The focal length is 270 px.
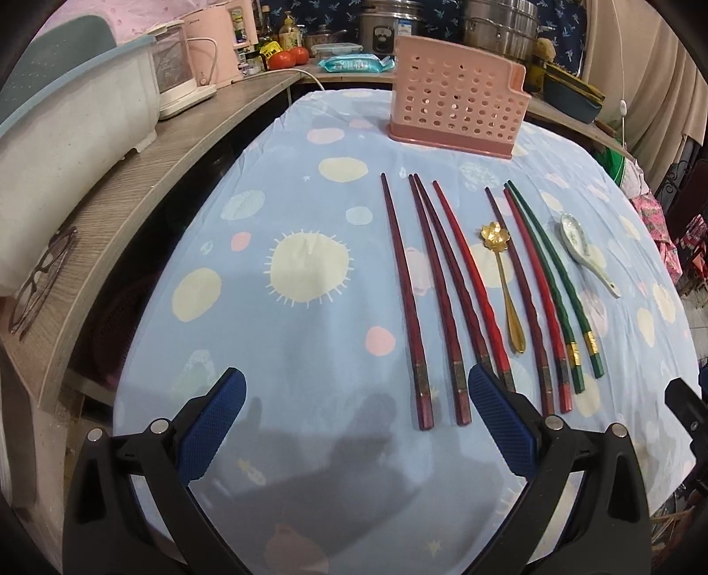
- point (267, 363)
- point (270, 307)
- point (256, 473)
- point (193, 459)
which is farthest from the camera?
point (270, 307)

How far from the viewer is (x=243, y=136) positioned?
1.185 feet

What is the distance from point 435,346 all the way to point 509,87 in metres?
0.322

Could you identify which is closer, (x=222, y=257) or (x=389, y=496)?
(x=389, y=496)

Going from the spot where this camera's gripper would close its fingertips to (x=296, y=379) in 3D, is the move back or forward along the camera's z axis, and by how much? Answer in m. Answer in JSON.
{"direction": "forward", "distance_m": 0.020}

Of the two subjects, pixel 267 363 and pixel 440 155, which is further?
pixel 440 155

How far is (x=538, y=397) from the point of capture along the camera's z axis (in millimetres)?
139

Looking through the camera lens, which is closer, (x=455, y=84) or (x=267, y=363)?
(x=267, y=363)

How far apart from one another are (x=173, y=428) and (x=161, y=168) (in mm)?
285

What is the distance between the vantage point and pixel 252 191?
0.252 meters

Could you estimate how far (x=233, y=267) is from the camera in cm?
19.7

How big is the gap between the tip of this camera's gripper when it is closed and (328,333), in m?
0.041

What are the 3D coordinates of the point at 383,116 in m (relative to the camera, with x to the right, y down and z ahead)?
(0.045, -0.267, 0.364)

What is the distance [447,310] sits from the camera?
0.175m

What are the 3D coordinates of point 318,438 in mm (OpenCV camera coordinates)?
(-20, 83, 131)

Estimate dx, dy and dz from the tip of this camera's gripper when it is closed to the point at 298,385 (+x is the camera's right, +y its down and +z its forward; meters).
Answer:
(-0.033, 0.023, 0.018)

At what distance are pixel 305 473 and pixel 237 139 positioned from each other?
0.434 m

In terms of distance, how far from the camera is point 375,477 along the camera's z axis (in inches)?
4.69

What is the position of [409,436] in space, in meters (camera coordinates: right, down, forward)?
(0.030, 0.083, 0.132)

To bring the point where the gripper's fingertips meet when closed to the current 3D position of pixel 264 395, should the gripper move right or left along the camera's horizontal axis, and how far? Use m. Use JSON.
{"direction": "left", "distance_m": 0.053}

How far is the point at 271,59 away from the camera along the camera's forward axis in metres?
0.576

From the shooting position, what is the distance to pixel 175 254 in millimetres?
210

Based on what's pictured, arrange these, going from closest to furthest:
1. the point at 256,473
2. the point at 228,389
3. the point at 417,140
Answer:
1. the point at 228,389
2. the point at 256,473
3. the point at 417,140

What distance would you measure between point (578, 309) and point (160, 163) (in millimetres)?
449

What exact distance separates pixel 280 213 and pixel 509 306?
0.205 meters

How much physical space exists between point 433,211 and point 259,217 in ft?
0.513

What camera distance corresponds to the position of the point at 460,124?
0.281 meters
